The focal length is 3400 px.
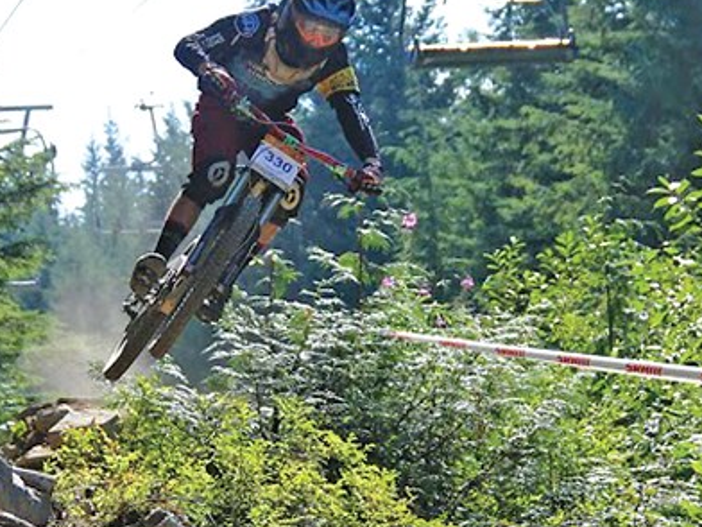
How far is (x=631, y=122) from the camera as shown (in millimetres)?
65809

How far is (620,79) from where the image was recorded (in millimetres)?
66693

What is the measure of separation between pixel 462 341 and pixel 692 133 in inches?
1694

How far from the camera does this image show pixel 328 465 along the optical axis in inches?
685

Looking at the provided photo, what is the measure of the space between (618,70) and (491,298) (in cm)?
4043

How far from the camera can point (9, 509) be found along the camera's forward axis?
14.3m

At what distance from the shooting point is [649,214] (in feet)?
195

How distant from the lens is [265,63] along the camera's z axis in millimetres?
16258

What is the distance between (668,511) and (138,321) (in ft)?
8.73

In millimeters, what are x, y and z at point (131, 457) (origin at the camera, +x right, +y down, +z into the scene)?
(-1012, 896, 15679)

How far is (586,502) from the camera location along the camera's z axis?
16.8 m

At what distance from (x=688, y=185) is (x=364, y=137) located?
79.5 inches

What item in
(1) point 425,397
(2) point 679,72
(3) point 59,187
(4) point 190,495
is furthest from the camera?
(2) point 679,72

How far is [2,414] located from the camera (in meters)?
36.4

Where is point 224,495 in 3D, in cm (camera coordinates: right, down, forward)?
(-56, 104, 1522)

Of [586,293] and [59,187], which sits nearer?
[586,293]

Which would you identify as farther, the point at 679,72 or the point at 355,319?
the point at 679,72

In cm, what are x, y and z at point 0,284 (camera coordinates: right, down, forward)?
(-448, 26, 4345)

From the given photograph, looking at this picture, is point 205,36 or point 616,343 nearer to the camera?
point 205,36

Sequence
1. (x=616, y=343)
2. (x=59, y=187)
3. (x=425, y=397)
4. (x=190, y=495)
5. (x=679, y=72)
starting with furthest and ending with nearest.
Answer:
(x=679, y=72) → (x=59, y=187) → (x=616, y=343) → (x=425, y=397) → (x=190, y=495)

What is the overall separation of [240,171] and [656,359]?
8.66ft

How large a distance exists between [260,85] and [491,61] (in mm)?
15931

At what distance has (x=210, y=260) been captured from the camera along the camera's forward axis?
52.1 ft
